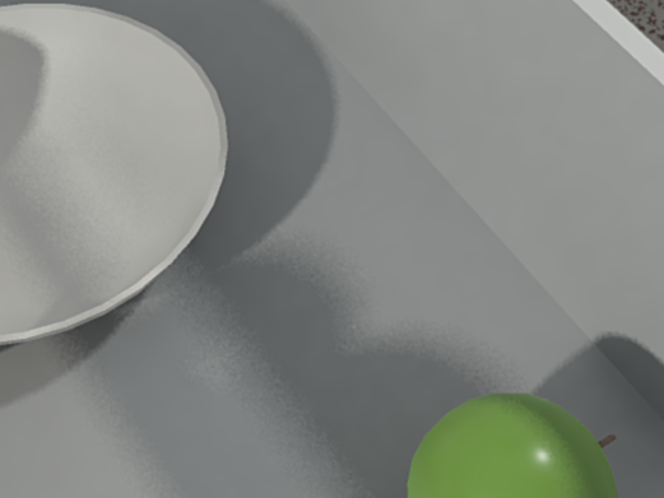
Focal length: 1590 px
camera range to the bowl at (x=41, y=170) (inches):
28
point (x=334, y=56) distance to camera (inches):
29
farther target (point (x=456, y=460), point (x=89, y=91)):
point (x=89, y=91)
point (x=446, y=85) distance from lens (inches):
25
measured depth of point (x=379, y=461) (inches):
24
point (x=585, y=408) camera range (inches):
24
point (x=418, y=334) depth (from camera) (inches):
25
